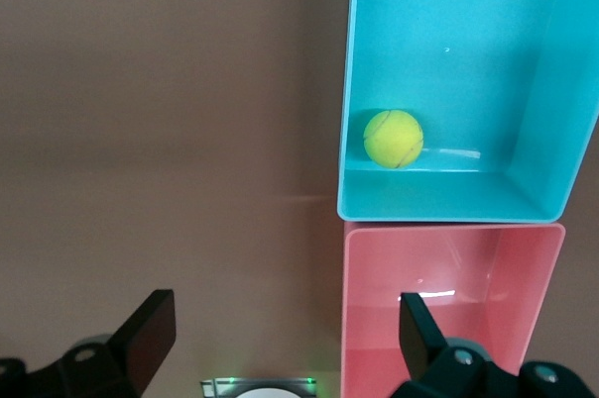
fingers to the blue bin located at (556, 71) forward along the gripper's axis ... 25.4 centimeters
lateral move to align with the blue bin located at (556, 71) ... right by 26.9 centimeters
